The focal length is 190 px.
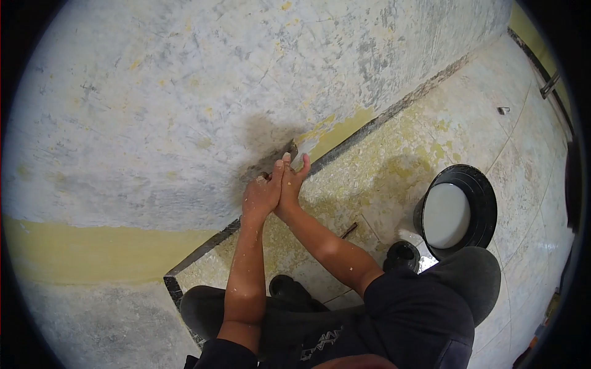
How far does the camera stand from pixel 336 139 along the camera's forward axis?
1.723 feet

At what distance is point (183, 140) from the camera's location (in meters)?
0.26

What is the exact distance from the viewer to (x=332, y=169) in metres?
0.65

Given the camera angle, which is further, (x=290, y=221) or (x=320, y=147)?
(x=320, y=147)

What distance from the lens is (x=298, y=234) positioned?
1.255ft

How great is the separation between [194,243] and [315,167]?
1.771 feet

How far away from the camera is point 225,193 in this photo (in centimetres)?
46.5

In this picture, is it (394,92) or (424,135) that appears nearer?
(394,92)

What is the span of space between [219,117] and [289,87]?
120 mm

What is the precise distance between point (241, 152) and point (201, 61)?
0.690ft

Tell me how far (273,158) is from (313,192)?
0.27 metres

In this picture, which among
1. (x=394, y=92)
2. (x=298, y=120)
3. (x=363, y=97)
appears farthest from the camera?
(x=394, y=92)

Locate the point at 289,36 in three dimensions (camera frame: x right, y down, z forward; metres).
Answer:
(-0.003, -0.196, 0.191)

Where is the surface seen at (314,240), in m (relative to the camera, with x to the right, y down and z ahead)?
(0.046, 0.110, 0.367)

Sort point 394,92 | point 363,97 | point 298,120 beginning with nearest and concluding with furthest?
point 298,120 < point 363,97 < point 394,92

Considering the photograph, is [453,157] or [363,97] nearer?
[363,97]

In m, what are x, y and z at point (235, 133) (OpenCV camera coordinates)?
(-0.096, -0.089, 0.307)

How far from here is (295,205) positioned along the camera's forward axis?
0.38 meters

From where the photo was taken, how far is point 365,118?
51.1 centimetres

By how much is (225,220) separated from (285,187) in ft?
1.14

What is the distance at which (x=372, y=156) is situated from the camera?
0.61 meters

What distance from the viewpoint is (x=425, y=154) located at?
540mm

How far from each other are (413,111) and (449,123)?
159mm
